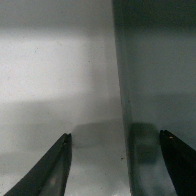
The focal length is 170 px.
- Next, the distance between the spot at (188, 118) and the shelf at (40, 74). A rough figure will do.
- approx. 10 centimeters
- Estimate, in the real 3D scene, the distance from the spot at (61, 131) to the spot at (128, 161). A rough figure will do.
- approx. 5 centimeters
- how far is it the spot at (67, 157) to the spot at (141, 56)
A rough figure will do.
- approx. 8 centimeters
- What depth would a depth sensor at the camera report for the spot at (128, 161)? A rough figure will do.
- approx. 10 centimeters
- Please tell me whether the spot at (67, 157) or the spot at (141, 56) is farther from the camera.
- the spot at (141, 56)
